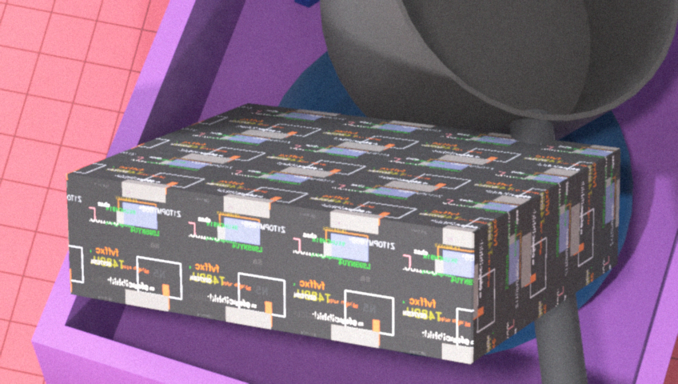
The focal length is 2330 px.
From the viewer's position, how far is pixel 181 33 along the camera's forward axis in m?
1.212

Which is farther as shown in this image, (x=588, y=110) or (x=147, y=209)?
(x=588, y=110)

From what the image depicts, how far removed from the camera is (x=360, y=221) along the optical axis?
3.431ft

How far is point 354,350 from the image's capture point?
4.152 feet

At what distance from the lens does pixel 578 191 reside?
3.672ft

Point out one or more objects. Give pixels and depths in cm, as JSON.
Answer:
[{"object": "box", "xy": [346, 228], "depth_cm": 105.0}]

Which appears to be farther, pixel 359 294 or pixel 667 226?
pixel 667 226

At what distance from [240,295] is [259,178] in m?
0.059

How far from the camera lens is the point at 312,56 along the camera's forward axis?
1.338 metres

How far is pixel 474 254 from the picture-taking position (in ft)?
3.355

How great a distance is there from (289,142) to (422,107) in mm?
77

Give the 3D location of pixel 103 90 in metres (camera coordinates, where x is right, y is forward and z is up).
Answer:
(-0.135, 1.333, 0.058)

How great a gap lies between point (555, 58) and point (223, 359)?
250 mm

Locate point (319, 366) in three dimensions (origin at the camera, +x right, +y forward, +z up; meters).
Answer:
(-0.011, 1.262, -0.095)

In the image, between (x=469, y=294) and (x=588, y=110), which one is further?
(x=588, y=110)

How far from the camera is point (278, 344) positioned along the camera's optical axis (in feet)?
4.157

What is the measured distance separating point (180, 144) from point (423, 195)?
6.12 inches

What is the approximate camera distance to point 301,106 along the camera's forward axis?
51.39 inches
